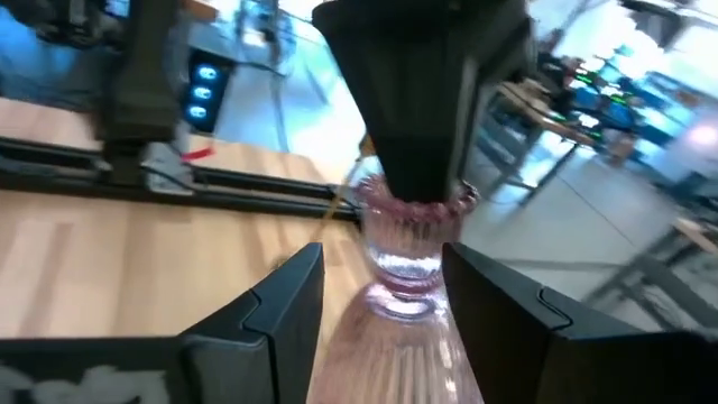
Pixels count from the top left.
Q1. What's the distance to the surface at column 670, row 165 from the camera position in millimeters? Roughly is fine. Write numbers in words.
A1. four thousand five hundred four millimetres

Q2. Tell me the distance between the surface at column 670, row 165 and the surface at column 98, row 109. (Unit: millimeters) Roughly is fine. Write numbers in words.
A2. five thousand nine hundred millimetres

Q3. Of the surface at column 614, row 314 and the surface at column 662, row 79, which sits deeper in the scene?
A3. the surface at column 662, row 79

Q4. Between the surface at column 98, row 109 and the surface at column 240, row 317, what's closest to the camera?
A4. the surface at column 240, row 317

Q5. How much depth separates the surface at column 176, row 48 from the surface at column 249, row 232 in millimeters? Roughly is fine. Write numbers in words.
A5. one hundred fifteen millimetres

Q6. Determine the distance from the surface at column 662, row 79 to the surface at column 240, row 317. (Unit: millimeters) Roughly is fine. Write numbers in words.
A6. five thousand five hundred fifty millimetres

